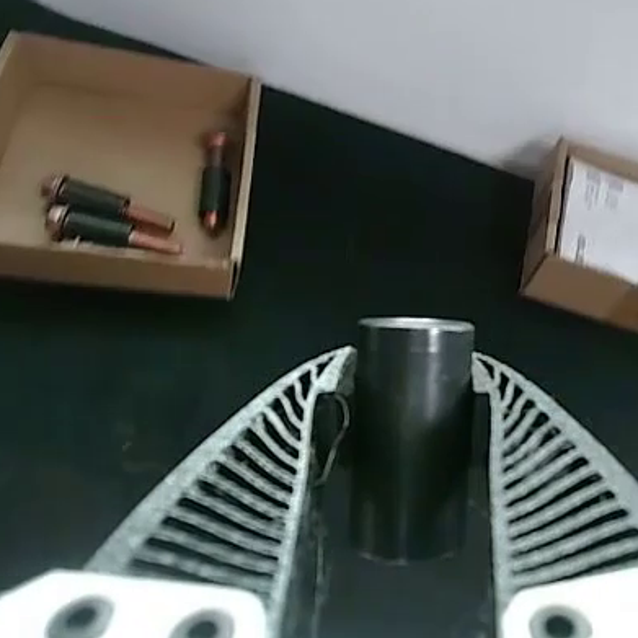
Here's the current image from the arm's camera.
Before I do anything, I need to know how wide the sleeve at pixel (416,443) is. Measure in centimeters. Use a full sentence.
Side to side, the width of the sleeve at pixel (416,443) is about 2.0 centimeters.

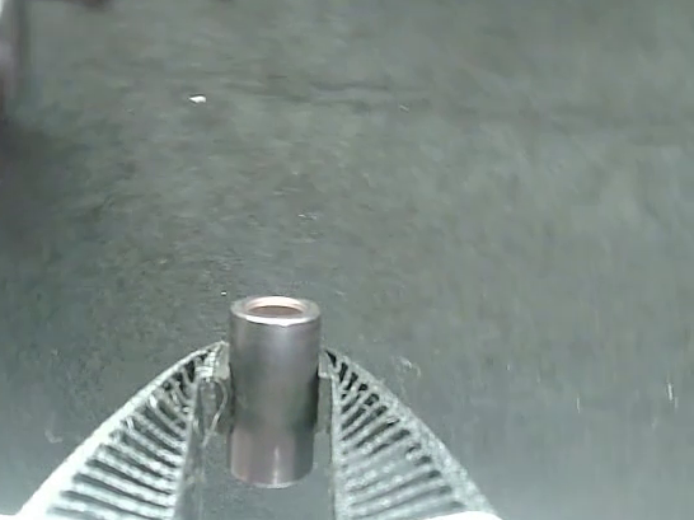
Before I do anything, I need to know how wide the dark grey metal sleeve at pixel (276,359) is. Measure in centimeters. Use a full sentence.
Side to side, the width of the dark grey metal sleeve at pixel (276,359) is about 1.7 centimeters.

